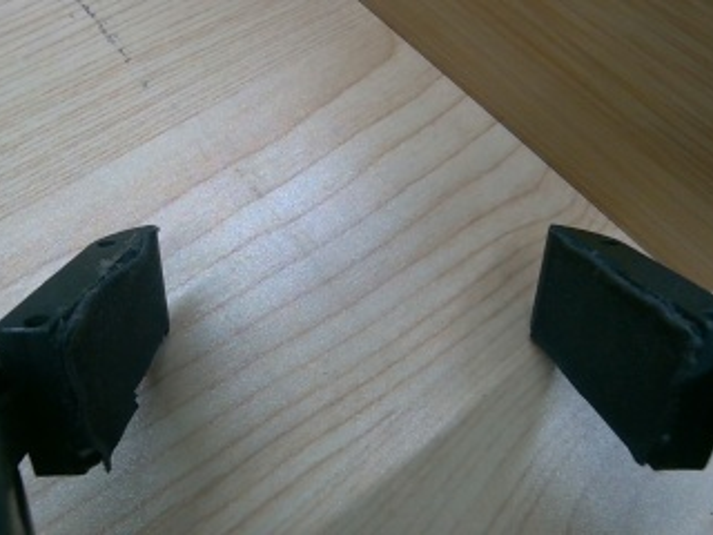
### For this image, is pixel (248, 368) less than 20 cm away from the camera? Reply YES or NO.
YES

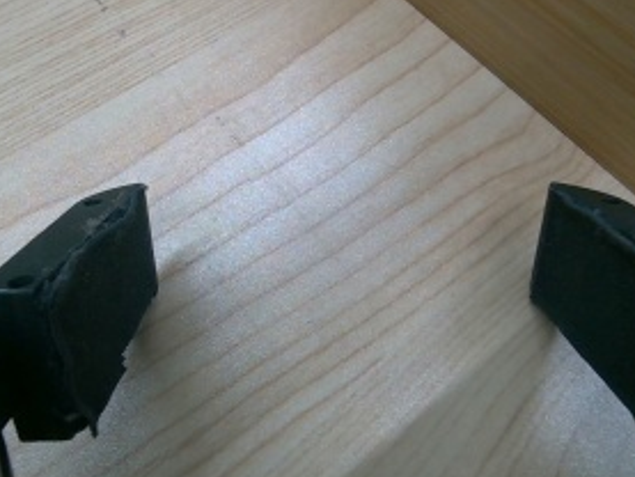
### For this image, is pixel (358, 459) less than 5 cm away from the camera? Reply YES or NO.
NO

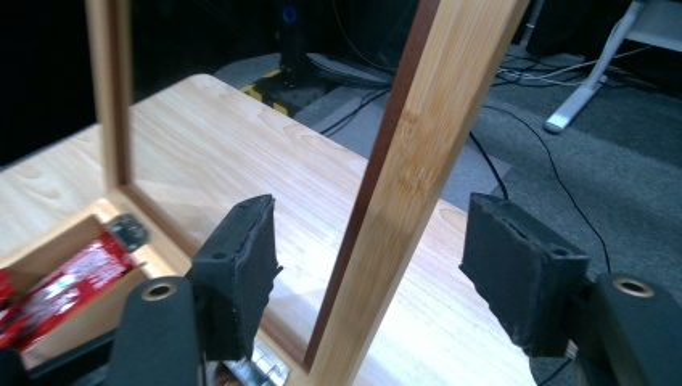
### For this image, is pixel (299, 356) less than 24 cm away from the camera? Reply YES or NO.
YES

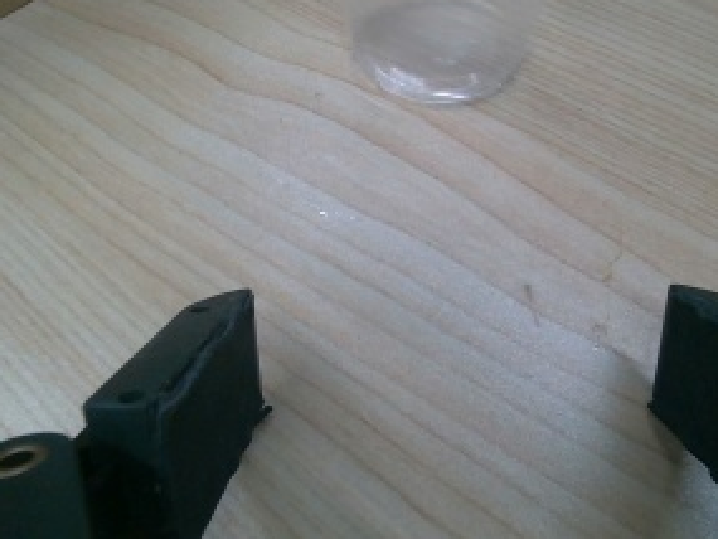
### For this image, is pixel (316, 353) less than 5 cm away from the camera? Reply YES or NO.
NO

